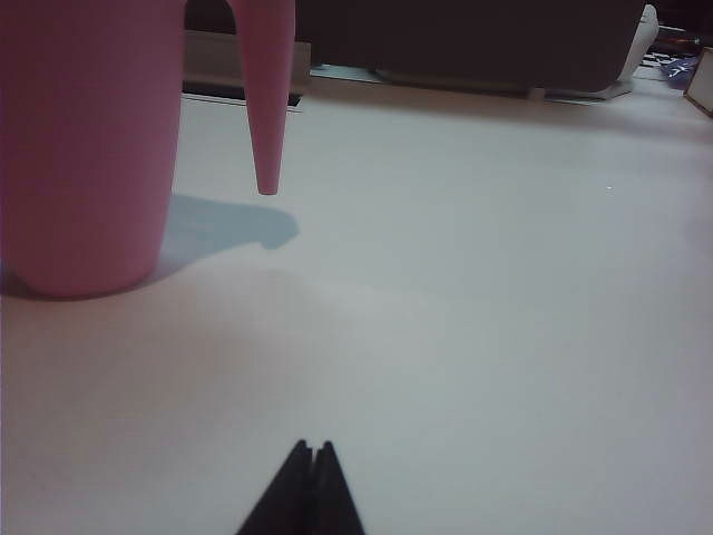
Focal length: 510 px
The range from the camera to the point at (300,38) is 71.5 centimetres.
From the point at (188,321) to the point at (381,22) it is 54.4 centimetres.
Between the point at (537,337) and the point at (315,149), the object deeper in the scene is the point at (315,149).
